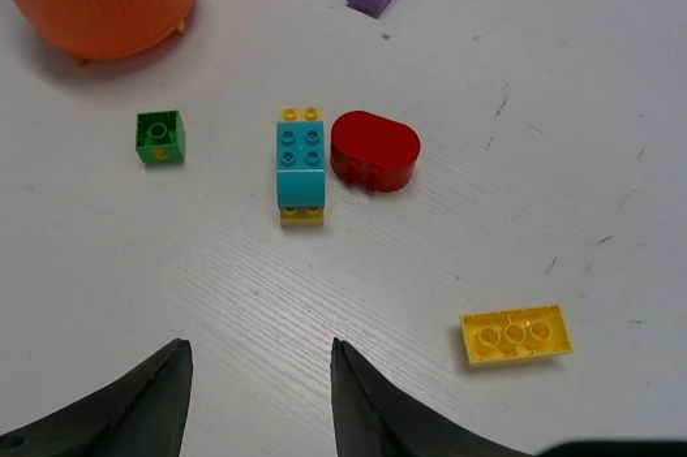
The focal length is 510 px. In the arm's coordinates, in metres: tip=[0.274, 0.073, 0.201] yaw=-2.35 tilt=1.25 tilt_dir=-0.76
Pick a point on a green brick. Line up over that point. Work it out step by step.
Green brick: at (159, 136)
Spot straight below the gripper: (284, 427)
Gap right in the image ≈ -0.097 m
Gap up in the image ≈ 0.213 m
Image right, in the arm's axes = (cos(yaw), sin(yaw)) = (cos(-2.35), sin(-2.35)) = (-0.703, -0.711)
Image up, in the arm's axes = (-sin(yaw), cos(yaw)) = (0.711, -0.703)
Move = gap right × image right + gap up × image up = -0.097 × (-0.703, -0.711) + 0.213 × (0.711, -0.703) = (0.220, -0.081) m
Target = tip + move = (0.274, 0.073) + (0.220, -0.081) = (0.494, -0.008) m
Length of the move = √(0.220² + (-0.081)²) = 0.234 m
Already lined up (within 0.02 m)? 0.234 ≥ 0.02, so no
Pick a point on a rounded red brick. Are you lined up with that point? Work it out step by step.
Rounded red brick: at (376, 151)
Spot straight below the gripper: (284, 427)
Gap right in the image ≈ 0.063 m
Gap up in the image ≈ 0.181 m
Image right, in the arm's axes = (cos(yaw), sin(yaw)) = (cos(-2.35), sin(-2.35)) = (-0.703, -0.711)
Image up, in the arm's axes = (-sin(yaw), cos(yaw)) = (0.711, -0.703)
Move = gap right × image right + gap up × image up = 0.063 × (-0.703, -0.711) + 0.181 × (0.711, -0.703) = (0.084, -0.172) m
Target = tip + move = (0.274, 0.073) + (0.084, -0.172) = (0.358, -0.099) m
Length of the move = √(0.084² + (-0.172)²) = 0.191 m
Lined up (within 0.02 m)? 0.191 ≥ 0.02, so no
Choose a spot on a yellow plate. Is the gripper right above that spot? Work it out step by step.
Yellow plate: at (515, 333)
Spot straight below the gripper: (284, 427)
Gap right in the image ≈ 0.147 m
Gap up in the image ≈ 0.056 m
Image right, in the arm's axes = (cos(yaw), sin(yaw)) = (cos(-2.35), sin(-2.35)) = (-0.703, -0.711)
Image up, in the arm's axes = (-sin(yaw), cos(yaw)) = (0.711, -0.703)
Move = gap right × image right + gap up × image up = 0.147 × (-0.703, -0.711) + 0.056 × (0.711, -0.703) = (-0.064, -0.144) m
Target = tip + move = (0.274, 0.073) + (-0.064, -0.144) = (0.210, -0.071) m
Length of the move = √((-0.064)² + (-0.144)²) = 0.158 m
Lined up (within 0.02 m)? 0.158 ≥ 0.02, so no
